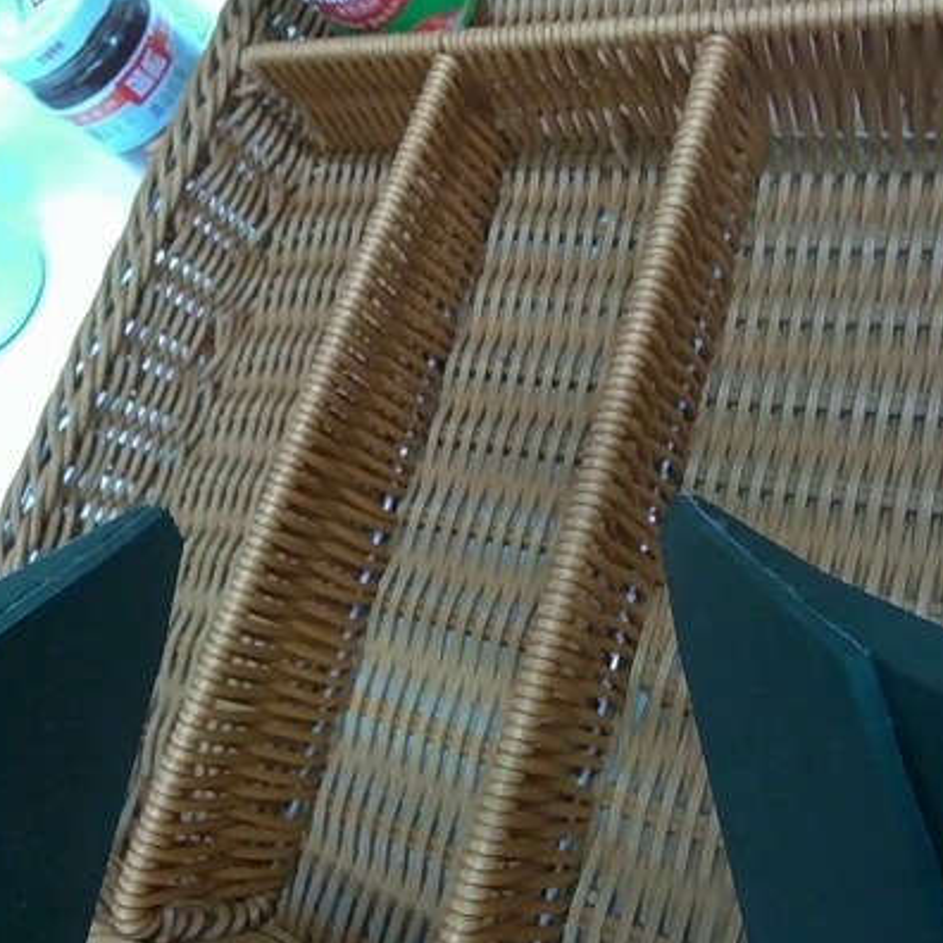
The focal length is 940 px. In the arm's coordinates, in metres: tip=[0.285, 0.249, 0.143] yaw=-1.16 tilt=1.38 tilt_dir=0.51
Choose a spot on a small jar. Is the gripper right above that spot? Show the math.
Small jar: pixel (77, 29)
Going straight down, the gripper lands at: (569, 615)
Gap right in the picture ≈ -0.157 m
Gap up in the picture ≈ 0.224 m
Picture right, in the arm's axes = (cos(yaw), sin(yaw)) = (cos(-1.16), sin(-1.16)) = (0.399, -0.917)
Picture up, in the arm's axes = (-sin(yaw), cos(yaw)) = (0.917, 0.399)
Move = gap right * picture right + gap up * picture up = -0.157 * (0.399, -0.917) + 0.224 * (0.917, 0.399) = (0.143, 0.233) m
New position = tip + move = (0.285, 0.249) + (0.143, 0.233) = (0.428, 0.482) m
Distance to move = sqrt(0.143^2 + 0.233^2) = 0.273 m
Lined up (within 0.02 m)? 0.273 >= 0.02, so no
